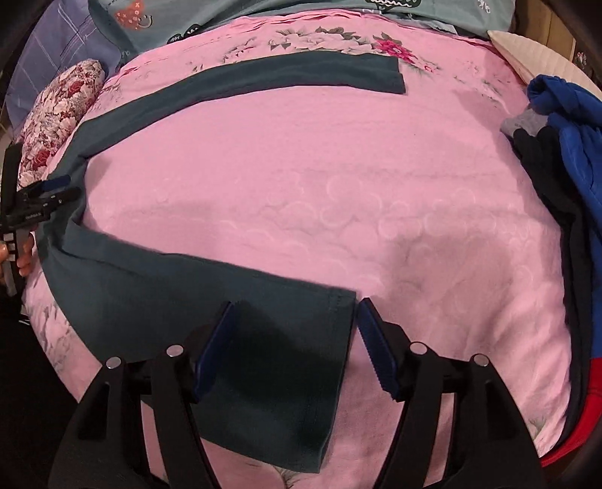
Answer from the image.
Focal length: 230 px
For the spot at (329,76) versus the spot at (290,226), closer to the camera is the spot at (290,226).
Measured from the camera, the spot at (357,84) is 0.21 metres away.
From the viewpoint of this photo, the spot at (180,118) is 0.23 metres away.
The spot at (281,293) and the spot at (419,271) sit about 0.08 metres from each other.
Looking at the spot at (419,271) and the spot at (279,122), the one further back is the spot at (279,122).
